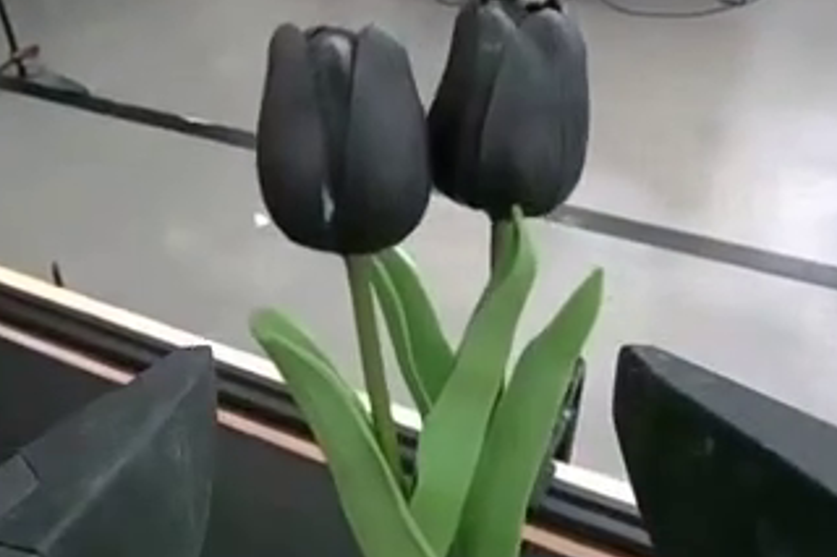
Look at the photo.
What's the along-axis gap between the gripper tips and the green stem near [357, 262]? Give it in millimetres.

Roughly 66 mm

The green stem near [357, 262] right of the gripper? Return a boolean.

False

